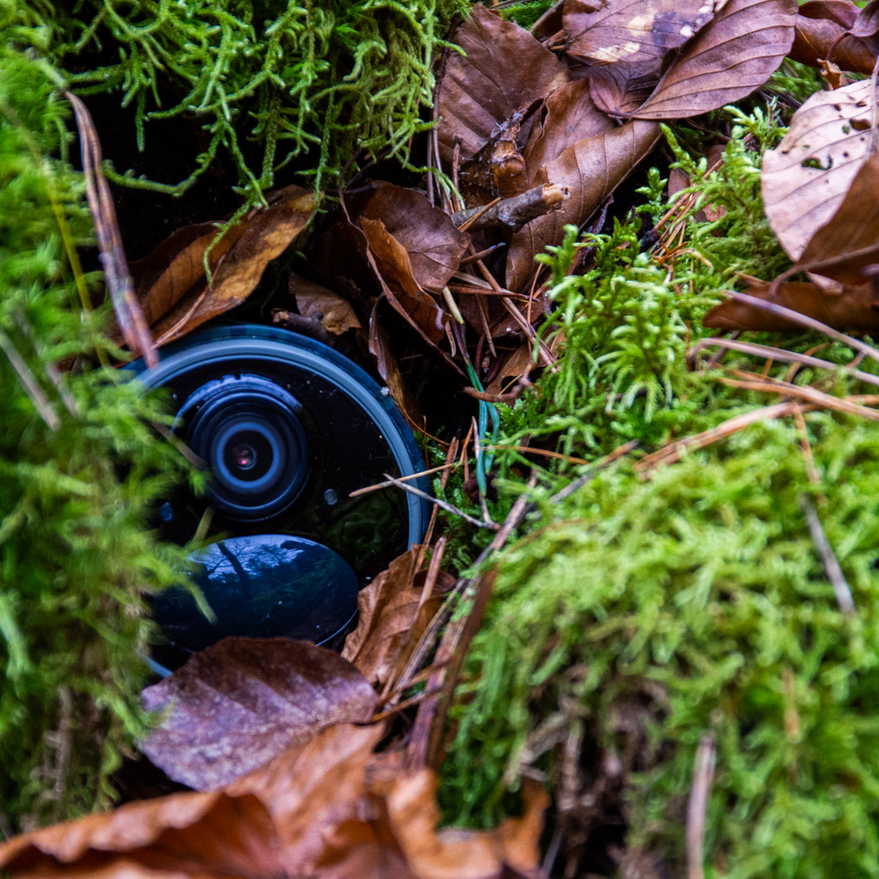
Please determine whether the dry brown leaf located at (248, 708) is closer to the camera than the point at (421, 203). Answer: Yes
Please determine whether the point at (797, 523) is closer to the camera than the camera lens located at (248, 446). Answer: Yes
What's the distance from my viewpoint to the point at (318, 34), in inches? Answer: 10.8 in
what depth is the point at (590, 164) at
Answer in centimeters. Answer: 30.6 cm
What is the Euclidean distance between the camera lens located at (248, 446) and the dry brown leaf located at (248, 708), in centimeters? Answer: 7.2 cm
